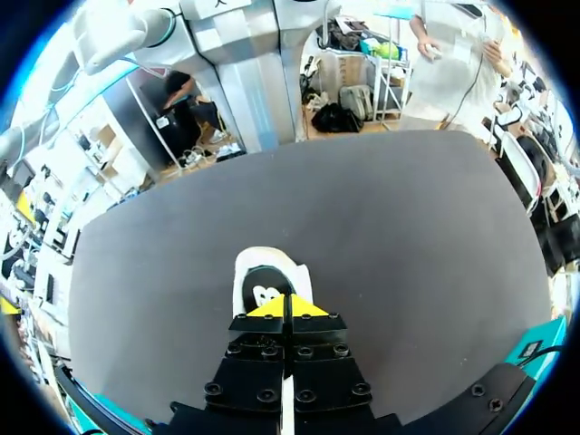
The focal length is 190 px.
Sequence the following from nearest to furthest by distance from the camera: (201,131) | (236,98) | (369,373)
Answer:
(369,373)
(236,98)
(201,131)

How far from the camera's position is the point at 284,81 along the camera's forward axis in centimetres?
56.3

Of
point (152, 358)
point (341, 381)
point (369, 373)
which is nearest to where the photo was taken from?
point (341, 381)

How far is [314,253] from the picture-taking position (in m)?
0.300

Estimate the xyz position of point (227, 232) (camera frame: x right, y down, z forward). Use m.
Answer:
(-0.112, 0.019, 0.344)

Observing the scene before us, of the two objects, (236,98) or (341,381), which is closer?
(341,381)

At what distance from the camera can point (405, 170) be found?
357mm

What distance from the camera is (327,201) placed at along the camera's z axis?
0.346 metres

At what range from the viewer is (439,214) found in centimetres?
29.3

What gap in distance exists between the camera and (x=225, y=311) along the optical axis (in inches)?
10.61

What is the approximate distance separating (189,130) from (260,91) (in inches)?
67.73

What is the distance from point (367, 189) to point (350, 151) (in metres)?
0.117

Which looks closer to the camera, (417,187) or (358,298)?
(358,298)

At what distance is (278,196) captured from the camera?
0.369 metres

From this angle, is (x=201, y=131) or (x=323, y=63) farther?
(x=201, y=131)

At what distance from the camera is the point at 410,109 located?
0.613 m

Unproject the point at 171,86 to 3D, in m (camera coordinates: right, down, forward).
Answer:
(-1.186, -1.378, 1.309)

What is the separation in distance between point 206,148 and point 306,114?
3.783 feet

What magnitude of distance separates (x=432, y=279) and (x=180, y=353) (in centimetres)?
44.3

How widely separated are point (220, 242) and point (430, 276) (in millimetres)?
373

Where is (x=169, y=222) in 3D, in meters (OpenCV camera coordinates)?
(-0.273, 0.001, 0.383)

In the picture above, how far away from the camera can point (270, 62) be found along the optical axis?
46.9 cm

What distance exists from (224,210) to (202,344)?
25.8 centimetres
